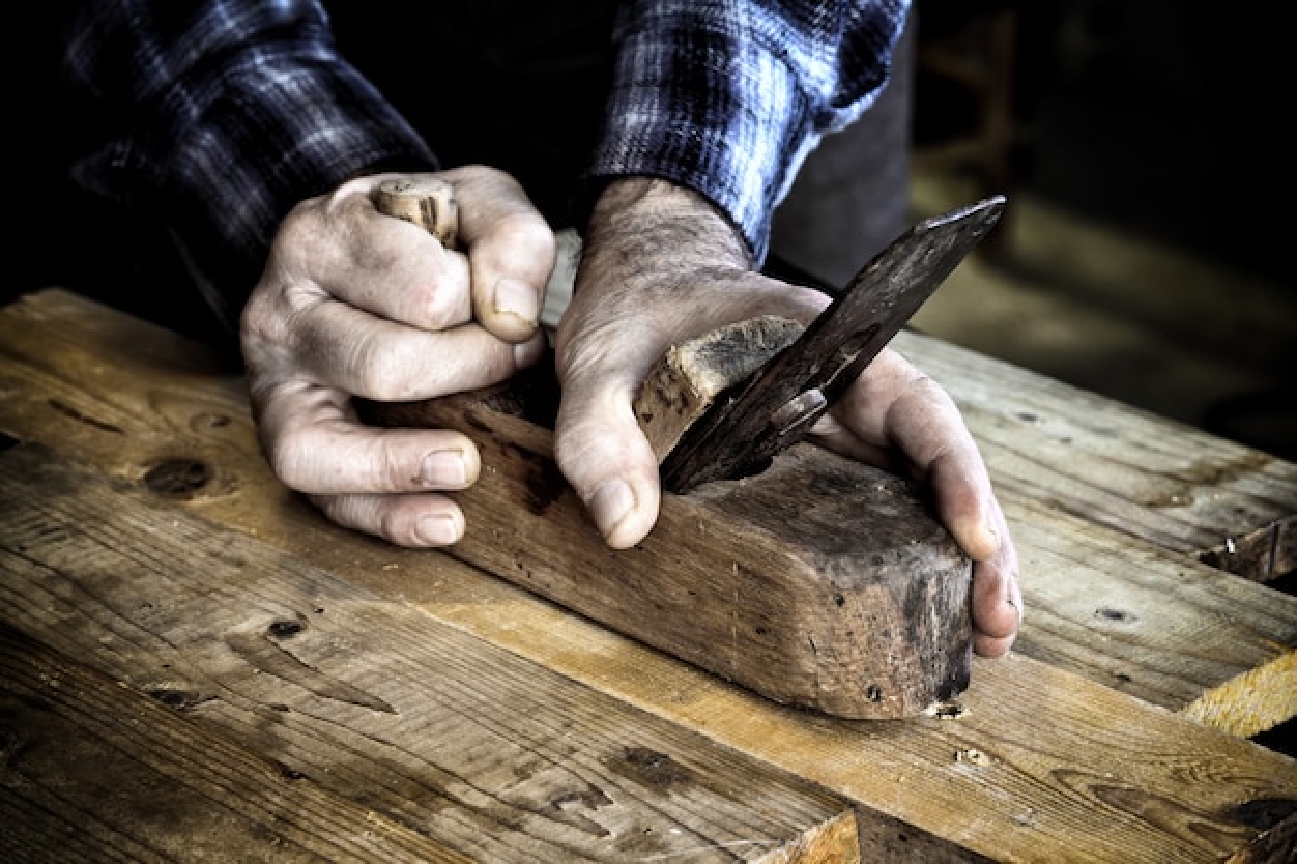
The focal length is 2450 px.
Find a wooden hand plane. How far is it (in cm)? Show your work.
Position in the image: (755, 523)
Edges: (369, 405), (966, 597)
Span in pixels = sqrt((966 - 369)**2 + (597 - 405)**2) = 627 px
Real span ~ 18.7 cm
Distance = focal length * real span / span in pixels = 2450 * 18.7 / 627 = 73.1 cm
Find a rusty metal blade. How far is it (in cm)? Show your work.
Position in the image: (827, 353)
Edges: (670, 490), (1001, 195)
Span in pixels = sqrt((1001 - 670)**2 + (490 - 195)**2) = 443 px
Real span ~ 12.9 cm
Distance = focal length * real span / span in pixels = 2450 * 12.9 / 443 = 71.3 cm
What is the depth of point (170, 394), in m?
0.928
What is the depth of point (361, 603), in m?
0.776
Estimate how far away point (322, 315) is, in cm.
84.0
